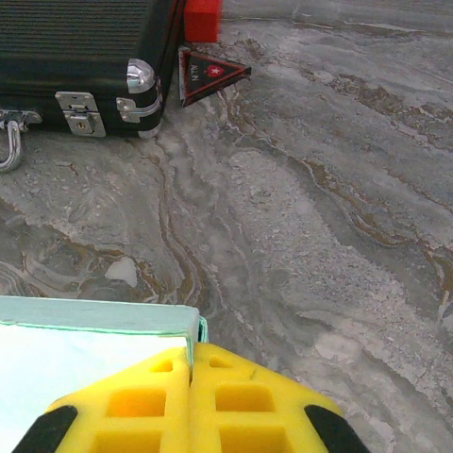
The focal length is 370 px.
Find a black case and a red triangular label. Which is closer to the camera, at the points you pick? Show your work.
Black case: pixel (81, 66), depth ≈ 23.7 cm
Red triangular label: pixel (205, 75), depth ≈ 31.0 cm
Depths: 23.7 < 31.0
Answer: black case
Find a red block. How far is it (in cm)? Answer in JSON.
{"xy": [202, 13], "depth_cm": 32.0}
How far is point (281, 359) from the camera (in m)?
0.204
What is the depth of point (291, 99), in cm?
30.1
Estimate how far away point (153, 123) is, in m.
0.266
